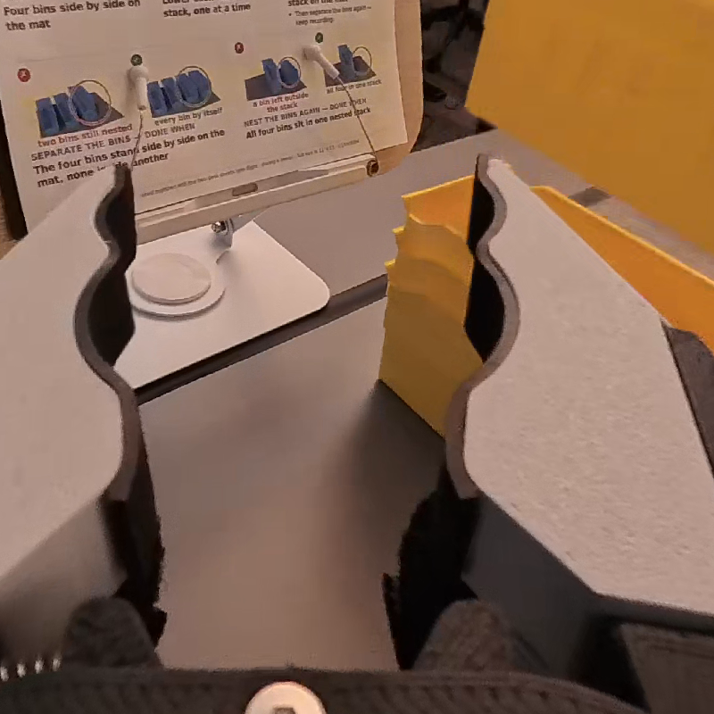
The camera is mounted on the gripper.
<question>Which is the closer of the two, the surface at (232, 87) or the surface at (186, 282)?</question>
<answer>The closer one is the surface at (232, 87).</answer>
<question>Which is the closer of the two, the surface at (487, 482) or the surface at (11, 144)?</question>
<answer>The closer one is the surface at (487, 482).</answer>
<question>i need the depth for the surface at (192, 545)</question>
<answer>0.419 meters.</answer>
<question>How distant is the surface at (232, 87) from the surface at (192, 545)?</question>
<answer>About 0.265 meters apart.</answer>
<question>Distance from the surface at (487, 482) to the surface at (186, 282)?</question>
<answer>roughly 0.511 meters</answer>
